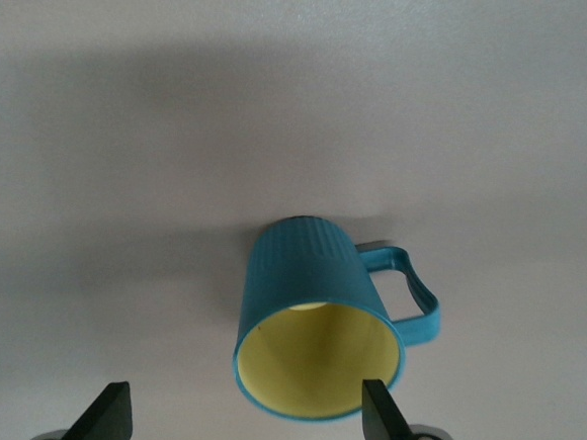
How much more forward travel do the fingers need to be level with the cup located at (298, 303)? 1.2 cm.
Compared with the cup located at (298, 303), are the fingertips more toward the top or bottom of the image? Bottom.
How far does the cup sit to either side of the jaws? Right: 2.2 cm.
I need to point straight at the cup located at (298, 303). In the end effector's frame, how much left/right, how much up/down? Right: 2.2 cm, then up: 3.2 cm.
